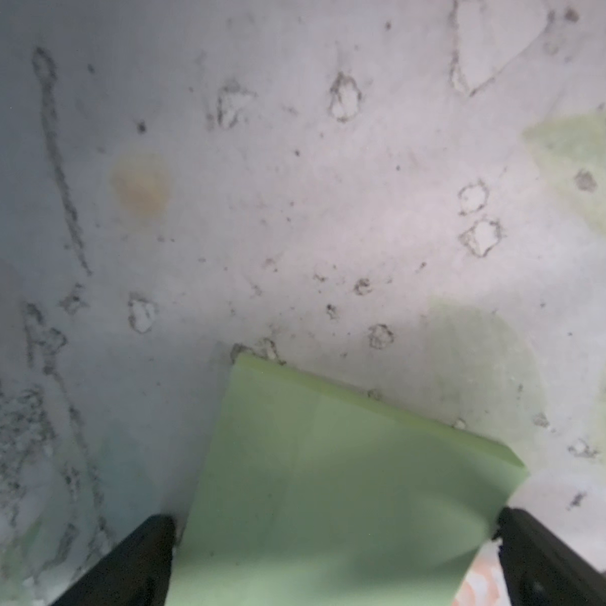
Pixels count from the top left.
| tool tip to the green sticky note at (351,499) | 1.4 centimetres. |
